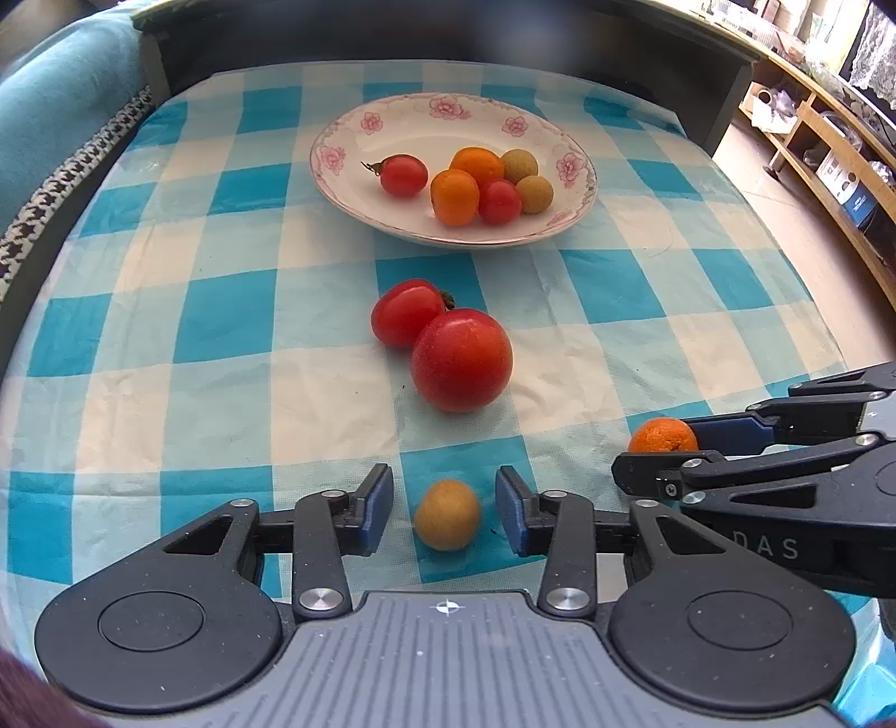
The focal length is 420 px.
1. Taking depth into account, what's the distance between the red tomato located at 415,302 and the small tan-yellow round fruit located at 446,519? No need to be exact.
about 10 cm
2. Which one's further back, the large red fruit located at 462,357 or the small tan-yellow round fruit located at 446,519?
the large red fruit
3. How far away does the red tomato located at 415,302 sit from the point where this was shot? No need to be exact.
about 18 cm
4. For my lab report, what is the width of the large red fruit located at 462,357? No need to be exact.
about 4 cm
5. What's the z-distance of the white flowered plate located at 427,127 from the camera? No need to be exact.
about 28 cm
